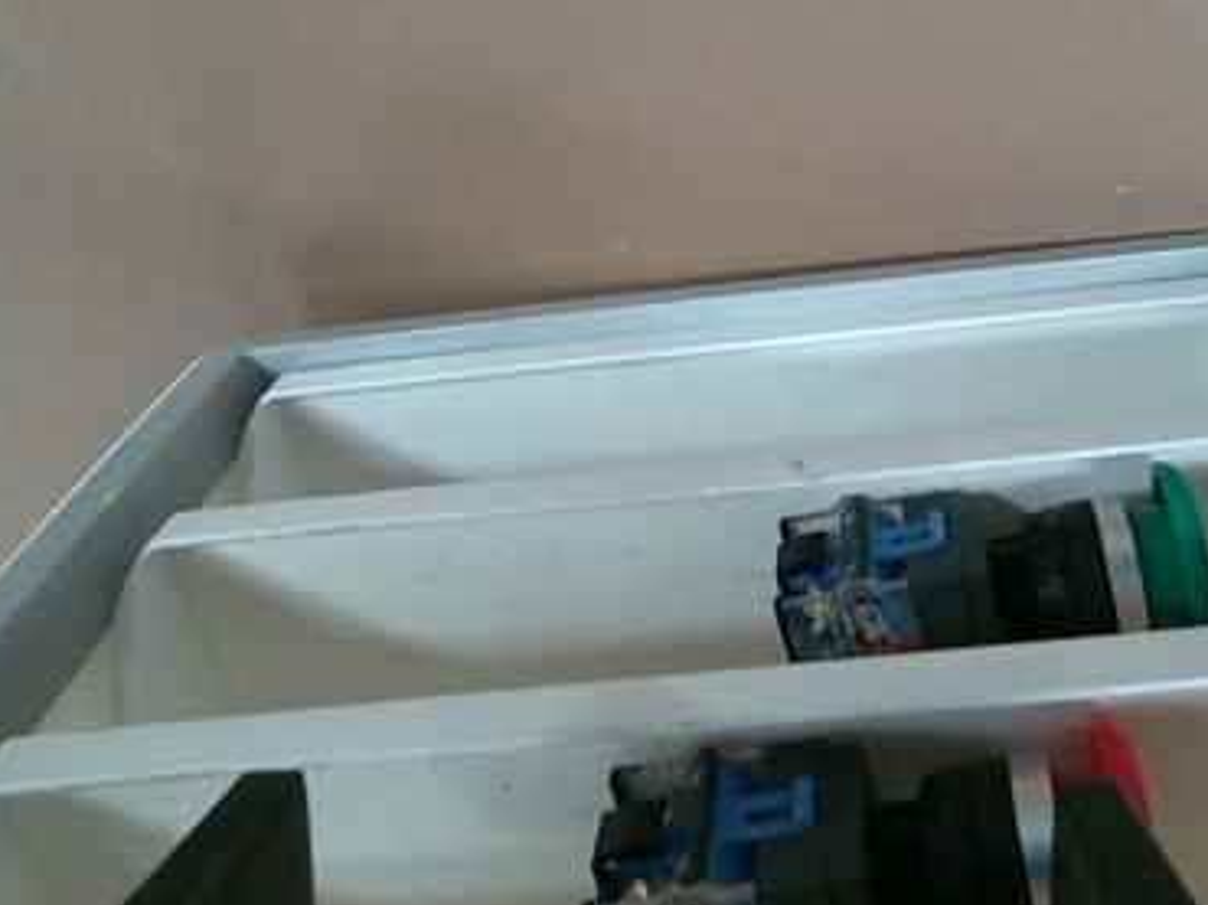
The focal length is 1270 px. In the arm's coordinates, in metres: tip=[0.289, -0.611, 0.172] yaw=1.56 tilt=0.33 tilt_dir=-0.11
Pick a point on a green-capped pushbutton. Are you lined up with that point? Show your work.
Green-capped pushbutton: pixel (997, 570)
Going straight down, the gripper lands at: (691, 769)
Error right in the picture ≈ 0.050 m
Error up in the picture ≈ -0.003 m
Picture right, in the arm's axes = (cos(yaw), sin(yaw)) = (cos(1.56), sin(1.56)) = (0.011, 1.000)
Picture up, in the arm's axes = (-sin(yaw), cos(yaw)) = (-1.000, 0.011)
Move = error right × picture right + error up × picture up = 0.050 × (0.011, 1.000) + (-0.003) × (-1.000, 0.011) = (0.004, 0.050) m
Goal = tip + move = (0.289, -0.611) + (0.004, 0.050) = (0.293, -0.561) m
Distance to move = √(0.004² + 0.050²) = 0.050 m
Lined up (within 0.02 m)? 0.050 ≥ 0.02, so no
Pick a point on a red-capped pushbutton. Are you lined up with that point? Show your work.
Red-capped pushbutton: pixel (834, 896)
Going straight down, the gripper lands at: (691, 769)
Error right in the picture ≈ 0.019 m
Error up in the picture ≈ -0.007 m
Picture right, in the arm's axes = (cos(yaw), sin(yaw)) = (cos(1.56), sin(1.56)) = (0.011, 1.000)
Picture up, in the arm's axes = (-sin(yaw), cos(yaw)) = (-1.000, 0.011)
Move = error right × picture right + error up × picture up = 0.019 × (0.011, 1.000) + (-0.007) × (-1.000, 0.011) = (0.007, 0.019) m
Goal = tip + move = (0.289, -0.611) + (0.007, 0.019) = (0.296, -0.592) m
Distance to move = √(0.007² + 0.019²) = 0.02025 m
Lined up (within 0.02 m)? 0.02025 ≥ 0.02, so no
